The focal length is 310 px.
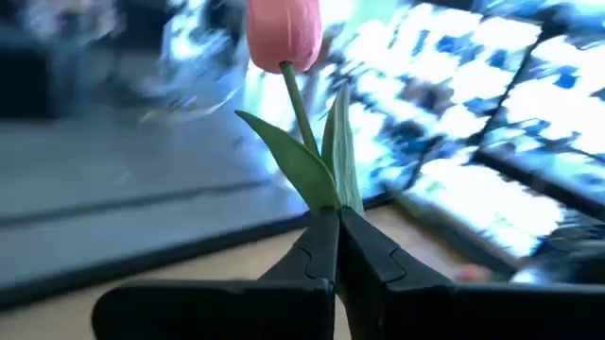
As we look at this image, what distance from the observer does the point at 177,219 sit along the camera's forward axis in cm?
177.9

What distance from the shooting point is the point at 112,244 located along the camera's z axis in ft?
4.883

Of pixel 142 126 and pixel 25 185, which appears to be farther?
pixel 142 126

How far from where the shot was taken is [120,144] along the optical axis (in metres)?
2.303

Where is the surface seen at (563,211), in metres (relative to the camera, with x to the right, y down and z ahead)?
(0.643, 0.095, 0.753)

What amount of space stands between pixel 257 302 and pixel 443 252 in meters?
0.654

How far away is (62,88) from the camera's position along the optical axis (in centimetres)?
234.2

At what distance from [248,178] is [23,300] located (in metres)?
2.131

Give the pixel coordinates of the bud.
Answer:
(283,27)

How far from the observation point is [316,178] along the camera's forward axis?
10.9 centimetres

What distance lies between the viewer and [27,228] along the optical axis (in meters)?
1.434

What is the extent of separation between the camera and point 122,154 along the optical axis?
2.198 meters

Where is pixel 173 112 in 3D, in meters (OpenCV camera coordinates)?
(-1.354, -0.616, 3.127)

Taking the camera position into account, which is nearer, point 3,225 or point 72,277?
point 72,277

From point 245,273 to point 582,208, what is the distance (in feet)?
2.665

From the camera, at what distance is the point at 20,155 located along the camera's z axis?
6.071 ft

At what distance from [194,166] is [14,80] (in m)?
1.263
